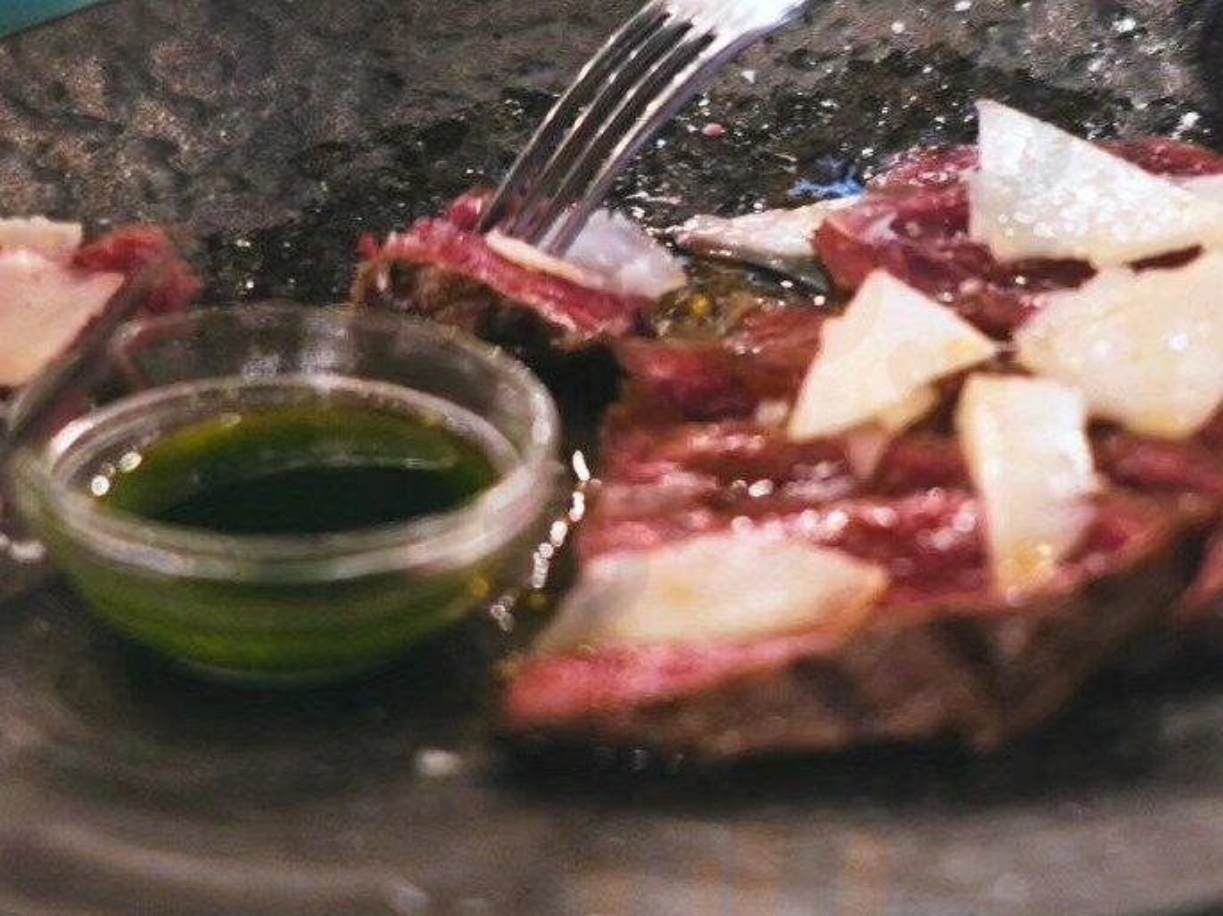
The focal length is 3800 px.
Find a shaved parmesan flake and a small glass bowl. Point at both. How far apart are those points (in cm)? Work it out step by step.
Shaved parmesan flake: at (713, 591), depth: about 51.3 cm
Small glass bowl: at (284, 574), depth: about 49.8 cm
Gap across the image: about 5.6 cm
Depth gap = 51.3 - 49.8 = 1.5 cm
Distance = sqrt(gap across the image^2 + depth gap^2) = sqrt(5.6^2 + 1.5^2) = 5.8 cm
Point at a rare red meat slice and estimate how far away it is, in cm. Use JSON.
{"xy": [877, 657], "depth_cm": 48.3}
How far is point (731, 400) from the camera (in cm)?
56.6
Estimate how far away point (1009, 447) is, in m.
0.525
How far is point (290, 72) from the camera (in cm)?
65.7
